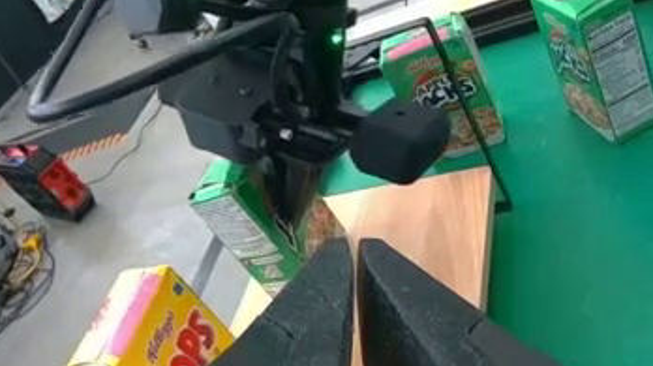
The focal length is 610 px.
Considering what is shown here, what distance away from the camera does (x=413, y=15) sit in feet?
2.69

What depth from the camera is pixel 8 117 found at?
4920 millimetres

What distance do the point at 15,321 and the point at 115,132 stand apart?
1.37 m

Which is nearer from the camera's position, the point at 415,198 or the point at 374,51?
the point at 415,198

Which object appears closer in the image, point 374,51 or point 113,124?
point 374,51

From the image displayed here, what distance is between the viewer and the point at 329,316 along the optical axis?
0.07 metres

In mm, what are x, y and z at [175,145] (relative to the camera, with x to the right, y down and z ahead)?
(-768, -191, 3041)

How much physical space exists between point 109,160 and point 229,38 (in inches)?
125.93

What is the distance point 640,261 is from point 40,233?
303.1cm

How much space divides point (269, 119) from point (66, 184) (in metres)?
2.85

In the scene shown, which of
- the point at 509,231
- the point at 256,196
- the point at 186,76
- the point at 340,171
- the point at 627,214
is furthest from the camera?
the point at 340,171

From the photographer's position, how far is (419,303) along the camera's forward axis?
0.08 meters

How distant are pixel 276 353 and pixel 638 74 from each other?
1.527 ft

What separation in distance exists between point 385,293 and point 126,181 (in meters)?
3.10

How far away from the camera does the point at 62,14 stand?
554.2cm

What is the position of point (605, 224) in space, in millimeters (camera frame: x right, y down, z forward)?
(197, 29, 440)

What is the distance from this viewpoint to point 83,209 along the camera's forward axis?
2.95 metres

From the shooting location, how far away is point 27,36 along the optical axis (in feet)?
17.50

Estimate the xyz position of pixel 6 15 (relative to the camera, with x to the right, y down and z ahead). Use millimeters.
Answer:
(-2845, -1482, 5183)

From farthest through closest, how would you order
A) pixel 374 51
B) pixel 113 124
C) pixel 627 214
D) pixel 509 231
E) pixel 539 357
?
pixel 113 124 > pixel 374 51 > pixel 509 231 > pixel 627 214 > pixel 539 357

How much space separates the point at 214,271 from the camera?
2136 mm

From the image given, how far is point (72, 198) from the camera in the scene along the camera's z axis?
9.564 feet

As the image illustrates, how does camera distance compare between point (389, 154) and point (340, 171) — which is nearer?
point (389, 154)
